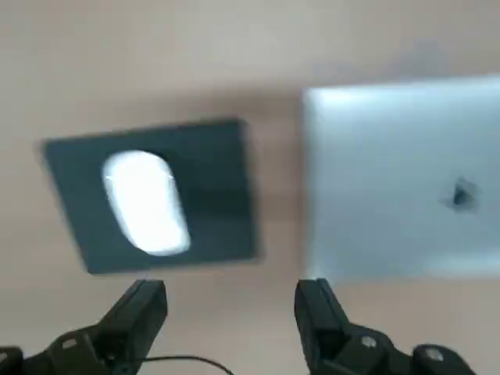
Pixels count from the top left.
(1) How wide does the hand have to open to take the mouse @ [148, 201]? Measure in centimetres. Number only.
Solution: 7.4
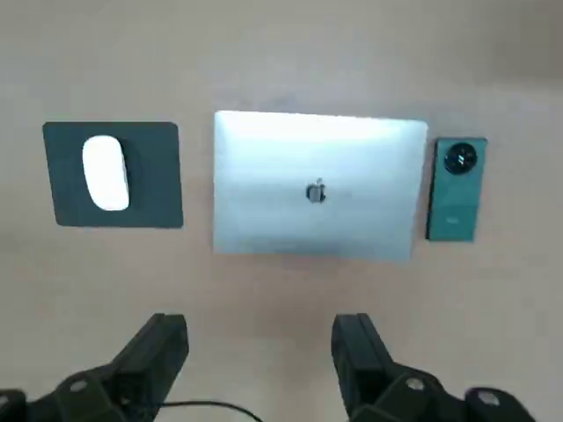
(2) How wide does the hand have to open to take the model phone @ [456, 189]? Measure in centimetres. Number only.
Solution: 7.5
